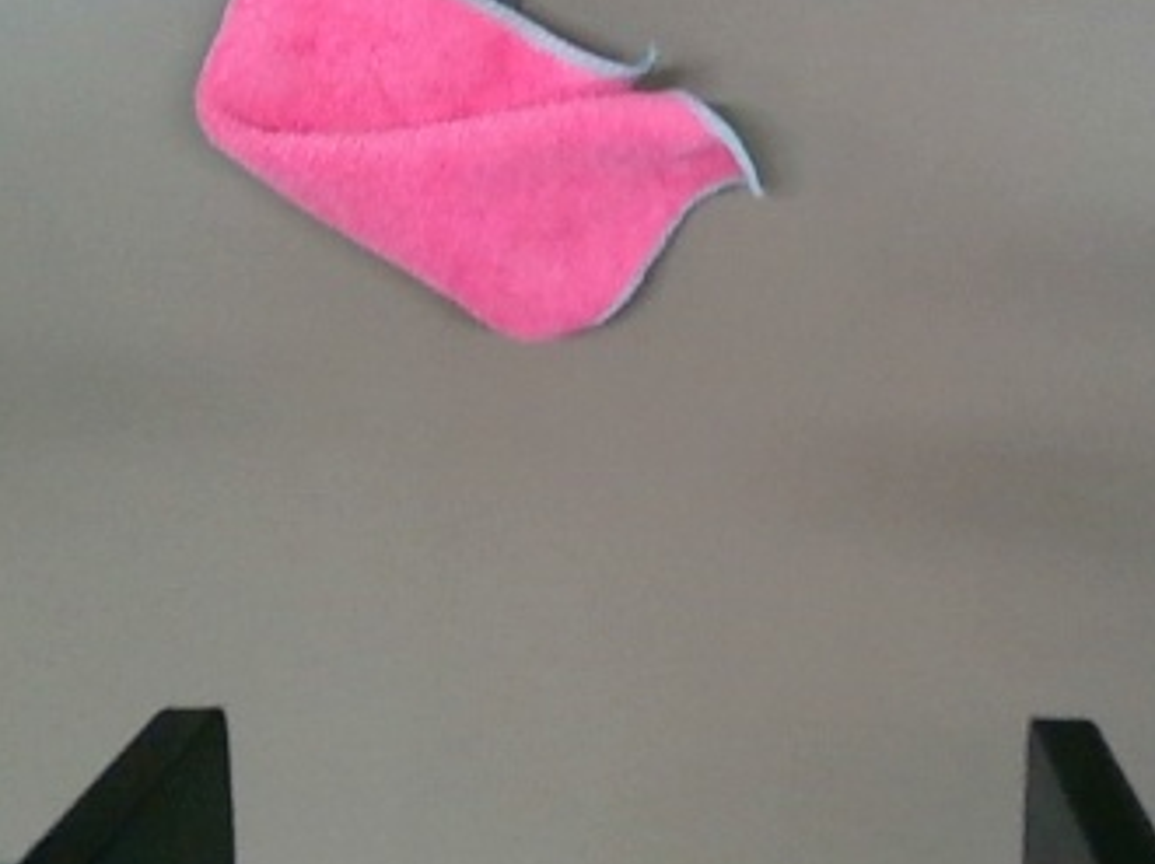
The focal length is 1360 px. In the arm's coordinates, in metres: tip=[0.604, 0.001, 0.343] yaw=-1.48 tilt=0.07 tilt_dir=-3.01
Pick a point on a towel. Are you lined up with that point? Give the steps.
Towel: pixel (460, 96)
Going straight down, the gripper lands at: (688, 238)
Error right in the picture ≈ -0.077 m
Error up in the picture ≈ 0.056 m
Picture right, in the arm's axes = (cos(yaw), sin(yaw)) = (cos(-1.48), sin(-1.48)) = (0.091, -0.996)
Picture up, in the arm's axes = (-sin(yaw), cos(yaw)) = (0.996, 0.091)
Move = error right · picture right + error up · picture up = -0.077 · (0.091, -0.996) + 0.056 · (0.996, 0.091) = (0.049, 0.082) m
New position = tip + move = (0.604, 0.001) + (0.049, 0.082) = (0.653, 0.083) m
Length of the move = √(0.049² + 0.082²) = 0.096 m
Lined up (within 0.02 m)? 0.096 ≥ 0.02, so no
